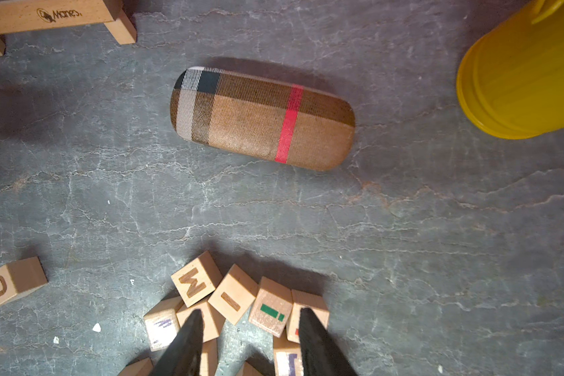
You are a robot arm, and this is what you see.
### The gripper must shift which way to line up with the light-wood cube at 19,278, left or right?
Left.

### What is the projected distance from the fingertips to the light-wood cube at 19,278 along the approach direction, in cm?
10.0 cm.

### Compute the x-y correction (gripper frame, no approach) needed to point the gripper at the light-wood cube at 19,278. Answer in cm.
Left 22.7 cm; down 7.7 cm.

